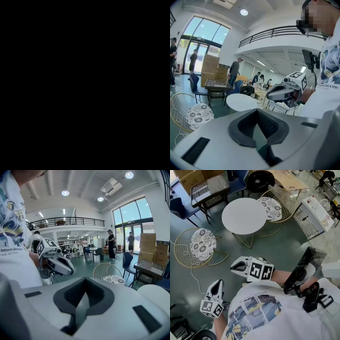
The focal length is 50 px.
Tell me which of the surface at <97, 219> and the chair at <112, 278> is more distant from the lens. the surface at <97, 219>
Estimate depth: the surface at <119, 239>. roughly 4.20 meters
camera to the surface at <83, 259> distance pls roughly 3.53 meters
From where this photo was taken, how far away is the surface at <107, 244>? roughly 4.90 meters
